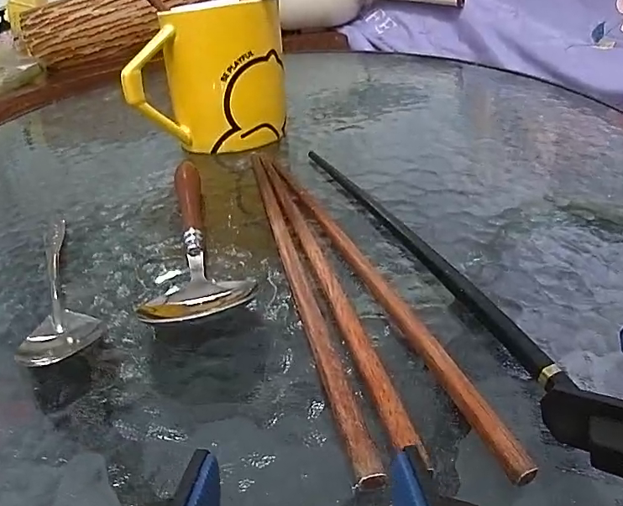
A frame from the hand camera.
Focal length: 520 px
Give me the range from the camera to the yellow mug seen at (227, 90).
About 330 millimeters

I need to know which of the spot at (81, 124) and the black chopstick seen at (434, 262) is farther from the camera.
The spot at (81, 124)

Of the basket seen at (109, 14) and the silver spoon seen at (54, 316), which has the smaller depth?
The silver spoon

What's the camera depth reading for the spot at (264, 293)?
About 208 millimeters

